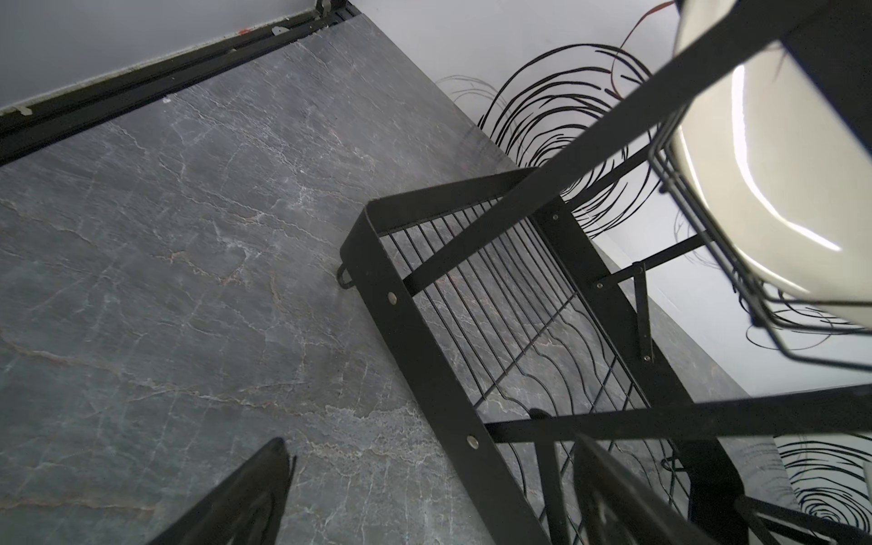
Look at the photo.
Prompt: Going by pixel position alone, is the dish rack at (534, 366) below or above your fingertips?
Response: above

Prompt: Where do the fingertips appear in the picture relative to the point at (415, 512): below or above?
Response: above

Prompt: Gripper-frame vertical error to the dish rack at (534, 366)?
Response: 13.5 cm down

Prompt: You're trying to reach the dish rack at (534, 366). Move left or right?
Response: right

